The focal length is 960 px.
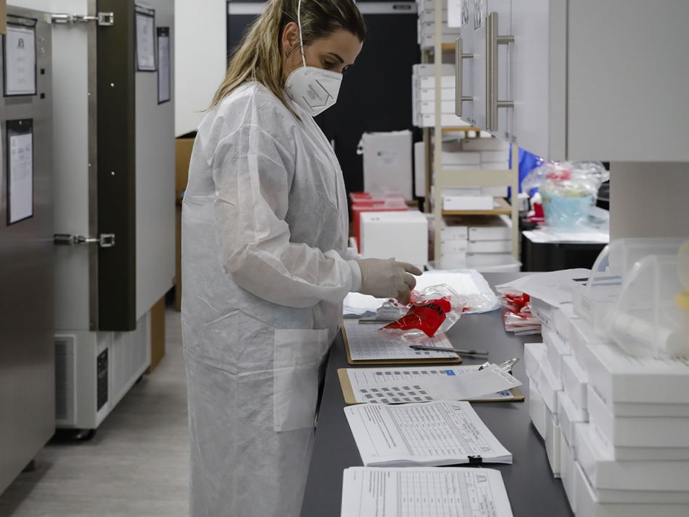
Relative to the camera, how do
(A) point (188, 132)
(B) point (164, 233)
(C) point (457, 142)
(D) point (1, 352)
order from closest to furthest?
(D) point (1, 352) → (B) point (164, 233) → (C) point (457, 142) → (A) point (188, 132)

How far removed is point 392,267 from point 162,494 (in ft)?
5.34

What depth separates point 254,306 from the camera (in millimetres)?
2014

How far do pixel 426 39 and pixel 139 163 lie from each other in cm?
226

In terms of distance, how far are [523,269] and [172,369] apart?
1906 mm

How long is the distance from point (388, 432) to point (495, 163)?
3686mm

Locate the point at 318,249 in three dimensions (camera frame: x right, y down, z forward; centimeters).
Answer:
(-5, -2, 202)

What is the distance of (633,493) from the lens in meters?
1.10

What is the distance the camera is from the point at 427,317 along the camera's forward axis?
7.37 ft

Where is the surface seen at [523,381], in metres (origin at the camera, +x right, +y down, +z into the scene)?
(0.36, 0.25, 1.93)

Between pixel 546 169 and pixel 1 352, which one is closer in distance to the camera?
pixel 1 352

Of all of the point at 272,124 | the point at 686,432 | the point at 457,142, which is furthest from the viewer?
the point at 457,142

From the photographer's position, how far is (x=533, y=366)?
1.54 metres

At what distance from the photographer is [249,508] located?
6.73ft

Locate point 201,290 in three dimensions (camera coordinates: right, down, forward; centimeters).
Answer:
(-31, 7, 208)

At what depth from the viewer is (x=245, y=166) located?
6.31 ft

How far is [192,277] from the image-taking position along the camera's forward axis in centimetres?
211

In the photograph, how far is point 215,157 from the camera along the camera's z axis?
6.47 ft

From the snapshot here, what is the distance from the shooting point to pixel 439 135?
5.00m

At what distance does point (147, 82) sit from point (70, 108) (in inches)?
16.0

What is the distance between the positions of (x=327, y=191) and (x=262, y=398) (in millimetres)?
469

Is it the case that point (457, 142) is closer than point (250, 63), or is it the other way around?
point (250, 63)

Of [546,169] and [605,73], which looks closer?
[605,73]
